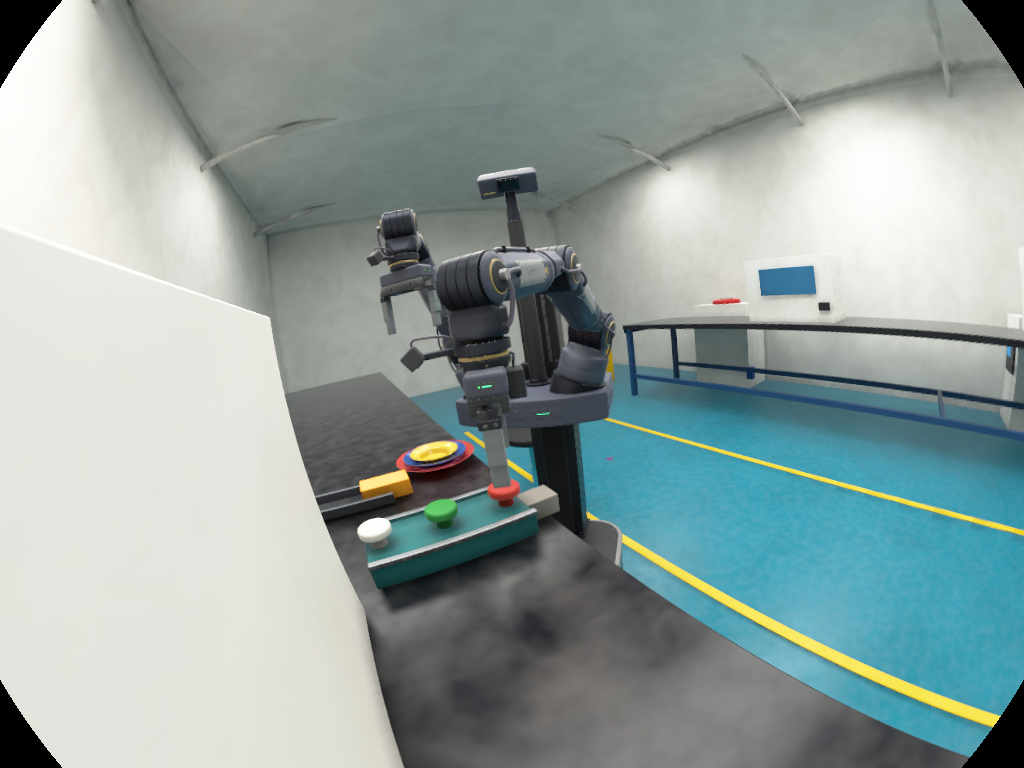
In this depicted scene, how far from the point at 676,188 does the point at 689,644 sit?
5541 millimetres

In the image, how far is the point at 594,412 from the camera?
942 mm

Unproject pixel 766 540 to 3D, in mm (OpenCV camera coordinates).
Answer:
(1208, 743, 1276)

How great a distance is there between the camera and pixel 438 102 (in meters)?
2.595

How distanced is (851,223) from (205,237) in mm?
6378

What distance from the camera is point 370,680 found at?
0.199m

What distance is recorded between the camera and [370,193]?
446.9 cm

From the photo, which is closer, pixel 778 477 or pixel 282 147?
pixel 778 477

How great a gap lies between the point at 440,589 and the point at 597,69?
12.161 feet

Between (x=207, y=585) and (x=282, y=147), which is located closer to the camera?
(x=207, y=585)

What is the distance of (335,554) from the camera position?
0.290 m

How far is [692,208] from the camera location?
13.593 ft

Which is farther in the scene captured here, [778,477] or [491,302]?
[778,477]

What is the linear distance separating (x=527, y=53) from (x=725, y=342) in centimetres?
372.4

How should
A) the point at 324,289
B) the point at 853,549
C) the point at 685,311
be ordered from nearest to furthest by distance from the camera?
the point at 853,549 → the point at 685,311 → the point at 324,289

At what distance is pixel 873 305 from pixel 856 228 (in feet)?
2.721

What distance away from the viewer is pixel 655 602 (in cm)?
28.2

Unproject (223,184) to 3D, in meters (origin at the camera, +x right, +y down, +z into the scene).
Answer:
(-3.153, -2.180, 2.550)

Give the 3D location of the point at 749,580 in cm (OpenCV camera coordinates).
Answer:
(98.3, 81.3, 108.8)

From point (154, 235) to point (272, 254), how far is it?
4233 mm

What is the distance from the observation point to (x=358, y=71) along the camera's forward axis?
1.842 m

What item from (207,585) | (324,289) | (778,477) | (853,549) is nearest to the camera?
(207,585)

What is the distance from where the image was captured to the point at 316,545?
0.233m
